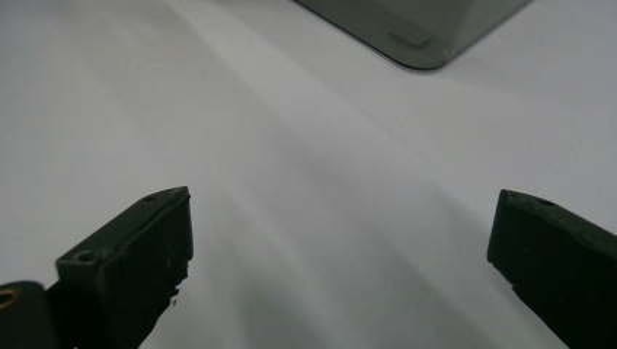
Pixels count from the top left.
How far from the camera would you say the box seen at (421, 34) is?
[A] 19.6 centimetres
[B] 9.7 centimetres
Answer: [A] 19.6 centimetres
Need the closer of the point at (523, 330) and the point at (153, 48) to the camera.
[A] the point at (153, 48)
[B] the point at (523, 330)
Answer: [B] the point at (523, 330)
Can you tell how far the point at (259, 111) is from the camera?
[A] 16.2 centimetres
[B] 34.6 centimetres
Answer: [A] 16.2 centimetres
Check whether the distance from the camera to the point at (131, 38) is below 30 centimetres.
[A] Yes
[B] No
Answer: [A] Yes
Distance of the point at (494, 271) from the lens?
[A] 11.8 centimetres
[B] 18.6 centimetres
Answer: [A] 11.8 centimetres
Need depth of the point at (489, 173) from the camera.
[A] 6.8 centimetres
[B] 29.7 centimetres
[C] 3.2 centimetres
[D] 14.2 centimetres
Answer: [D] 14.2 centimetres
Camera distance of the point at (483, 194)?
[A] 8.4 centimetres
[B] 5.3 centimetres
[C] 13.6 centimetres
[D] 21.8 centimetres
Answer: [C] 13.6 centimetres
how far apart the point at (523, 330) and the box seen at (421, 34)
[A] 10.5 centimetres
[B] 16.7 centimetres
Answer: [B] 16.7 centimetres
